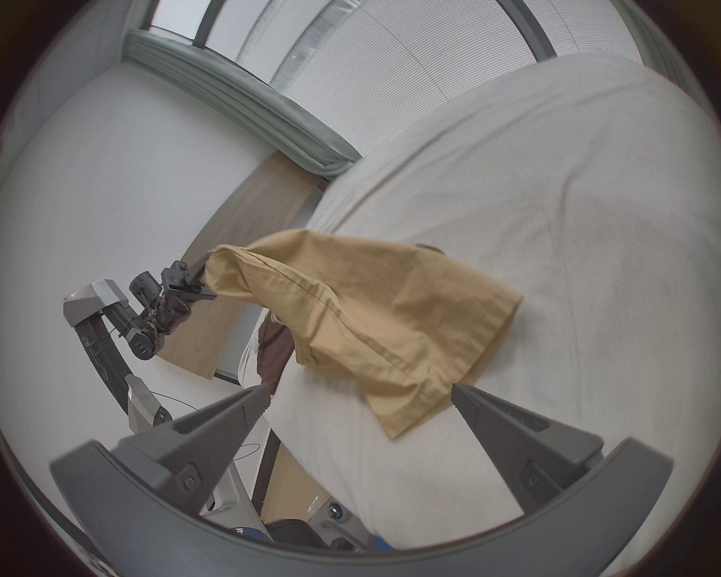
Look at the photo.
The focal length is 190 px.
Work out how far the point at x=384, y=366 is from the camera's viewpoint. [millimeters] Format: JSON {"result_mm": 213}
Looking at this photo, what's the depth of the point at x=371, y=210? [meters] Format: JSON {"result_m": 0.573}
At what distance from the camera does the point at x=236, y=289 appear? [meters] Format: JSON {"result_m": 0.275}
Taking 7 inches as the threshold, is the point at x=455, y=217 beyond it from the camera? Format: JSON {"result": true}
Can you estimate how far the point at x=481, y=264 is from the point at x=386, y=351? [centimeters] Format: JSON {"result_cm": 16.9}
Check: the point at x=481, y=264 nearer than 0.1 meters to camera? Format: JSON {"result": false}
